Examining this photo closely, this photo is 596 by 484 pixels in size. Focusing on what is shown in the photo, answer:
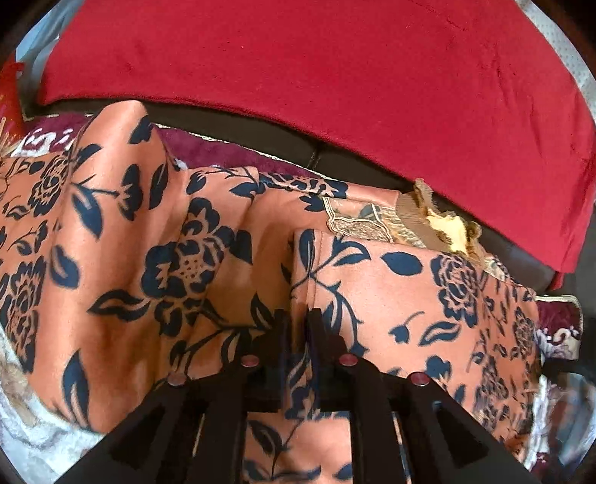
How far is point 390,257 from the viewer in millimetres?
144

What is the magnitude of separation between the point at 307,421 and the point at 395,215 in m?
0.158

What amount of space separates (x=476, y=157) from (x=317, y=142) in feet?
0.539

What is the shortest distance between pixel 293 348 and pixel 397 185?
0.568 feet

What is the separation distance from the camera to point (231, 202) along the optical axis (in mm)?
134

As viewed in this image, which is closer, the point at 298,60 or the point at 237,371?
the point at 237,371

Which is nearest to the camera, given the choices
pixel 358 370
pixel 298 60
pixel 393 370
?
pixel 358 370

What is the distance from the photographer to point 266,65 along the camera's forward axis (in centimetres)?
15.5

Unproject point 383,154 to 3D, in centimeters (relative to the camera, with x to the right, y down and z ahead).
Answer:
(7.4, -7.7, 18.5)

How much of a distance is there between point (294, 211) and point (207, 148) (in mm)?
99

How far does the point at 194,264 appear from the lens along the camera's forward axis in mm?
115

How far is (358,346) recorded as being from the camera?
0.112 metres

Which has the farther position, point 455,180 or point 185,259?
point 455,180

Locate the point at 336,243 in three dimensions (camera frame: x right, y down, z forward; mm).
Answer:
(23, 1, 139)

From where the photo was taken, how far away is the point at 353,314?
0.398ft

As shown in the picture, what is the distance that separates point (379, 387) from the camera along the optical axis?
0.203 feet

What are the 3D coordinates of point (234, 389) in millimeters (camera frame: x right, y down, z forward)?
(-21, 48, 64)

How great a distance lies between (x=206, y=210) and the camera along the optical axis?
0.421 feet

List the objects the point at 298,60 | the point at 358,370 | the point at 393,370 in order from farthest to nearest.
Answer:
the point at 298,60 → the point at 393,370 → the point at 358,370

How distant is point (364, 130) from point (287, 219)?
0.107 m

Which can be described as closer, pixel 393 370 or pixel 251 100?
pixel 393 370

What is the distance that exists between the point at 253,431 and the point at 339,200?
153mm

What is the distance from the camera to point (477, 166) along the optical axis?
0.178 metres
